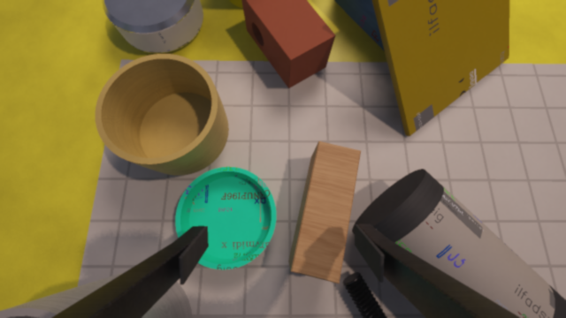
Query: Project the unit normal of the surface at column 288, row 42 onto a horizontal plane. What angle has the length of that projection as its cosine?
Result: about 90 deg
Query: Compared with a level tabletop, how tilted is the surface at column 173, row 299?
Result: about 90 deg
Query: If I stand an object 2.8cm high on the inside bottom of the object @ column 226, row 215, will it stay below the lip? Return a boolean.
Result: false
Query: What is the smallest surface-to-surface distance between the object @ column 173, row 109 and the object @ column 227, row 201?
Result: about 0.8cm
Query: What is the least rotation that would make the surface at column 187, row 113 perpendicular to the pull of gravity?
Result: about 0 deg
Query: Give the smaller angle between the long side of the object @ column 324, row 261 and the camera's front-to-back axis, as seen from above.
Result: about 10 deg
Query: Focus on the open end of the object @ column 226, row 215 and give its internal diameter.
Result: about 7.0cm
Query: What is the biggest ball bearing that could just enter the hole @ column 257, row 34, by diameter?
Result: about 2.2cm
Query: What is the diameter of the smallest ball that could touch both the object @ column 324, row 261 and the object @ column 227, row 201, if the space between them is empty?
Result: about 1.7cm
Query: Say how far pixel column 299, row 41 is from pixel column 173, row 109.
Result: about 12.9cm
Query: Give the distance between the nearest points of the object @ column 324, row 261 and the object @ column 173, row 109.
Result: about 7.6cm
